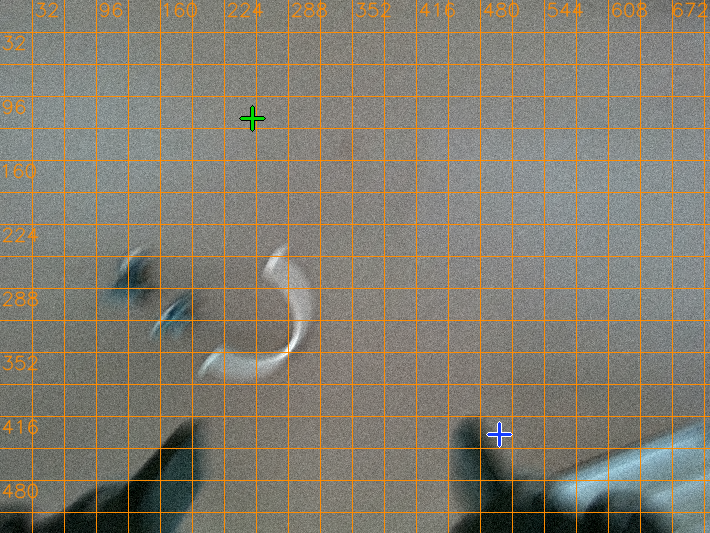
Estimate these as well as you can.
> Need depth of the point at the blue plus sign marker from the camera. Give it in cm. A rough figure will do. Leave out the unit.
63
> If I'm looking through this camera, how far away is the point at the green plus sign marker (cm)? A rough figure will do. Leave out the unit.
57
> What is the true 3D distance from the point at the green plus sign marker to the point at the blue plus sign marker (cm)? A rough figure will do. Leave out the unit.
57
